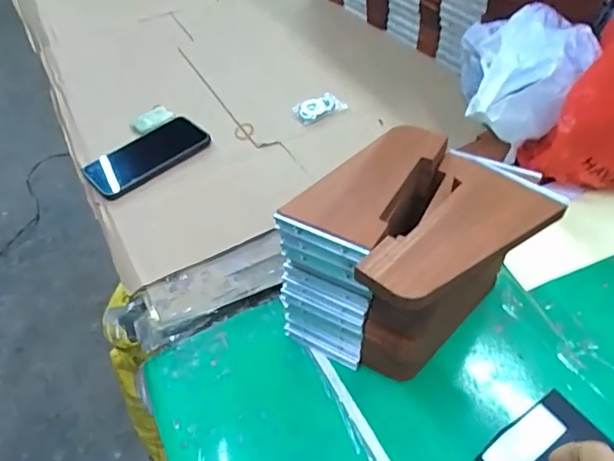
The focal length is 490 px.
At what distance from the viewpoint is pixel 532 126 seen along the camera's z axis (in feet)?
1.925

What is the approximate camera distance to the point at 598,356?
0.455 metres

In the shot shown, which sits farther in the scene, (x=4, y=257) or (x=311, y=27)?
(x=4, y=257)

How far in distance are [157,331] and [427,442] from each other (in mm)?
266

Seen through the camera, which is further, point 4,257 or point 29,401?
point 4,257

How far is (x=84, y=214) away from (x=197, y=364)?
1.275 meters

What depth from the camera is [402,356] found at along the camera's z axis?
0.402m

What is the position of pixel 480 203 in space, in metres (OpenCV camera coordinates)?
(0.128, -0.020, 0.359)

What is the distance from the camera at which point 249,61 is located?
3.681 feet

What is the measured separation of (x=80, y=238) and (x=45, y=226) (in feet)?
0.445

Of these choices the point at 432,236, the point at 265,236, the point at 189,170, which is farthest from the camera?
the point at 189,170

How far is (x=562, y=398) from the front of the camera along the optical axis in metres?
0.418

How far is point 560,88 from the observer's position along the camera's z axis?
571mm

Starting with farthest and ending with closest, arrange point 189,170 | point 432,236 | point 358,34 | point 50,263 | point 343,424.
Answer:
point 50,263 → point 358,34 → point 189,170 → point 343,424 → point 432,236

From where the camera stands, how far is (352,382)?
45.1 centimetres

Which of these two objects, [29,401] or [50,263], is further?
[50,263]

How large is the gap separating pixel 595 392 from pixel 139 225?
54.2 cm

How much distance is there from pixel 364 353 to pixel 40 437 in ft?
3.375

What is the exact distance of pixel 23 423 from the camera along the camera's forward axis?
45.33 inches

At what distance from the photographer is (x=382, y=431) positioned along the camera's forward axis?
1.378 ft

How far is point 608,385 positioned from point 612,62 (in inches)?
12.72

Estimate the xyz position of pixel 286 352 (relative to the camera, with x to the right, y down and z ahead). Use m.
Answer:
(-0.020, 0.118, 0.470)

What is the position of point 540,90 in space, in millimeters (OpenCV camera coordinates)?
(265, -159, 553)
